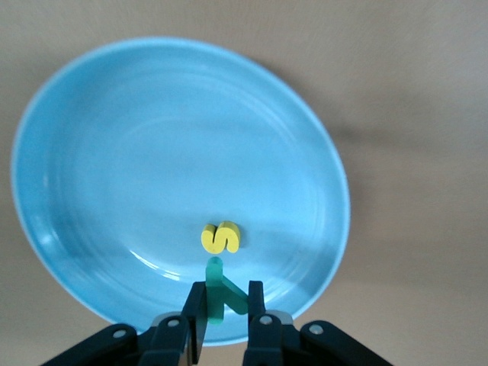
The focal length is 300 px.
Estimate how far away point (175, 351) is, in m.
0.093
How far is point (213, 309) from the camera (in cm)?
14.9
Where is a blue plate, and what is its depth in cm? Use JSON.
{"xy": [152, 152], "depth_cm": 17.7}
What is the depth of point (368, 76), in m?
0.157
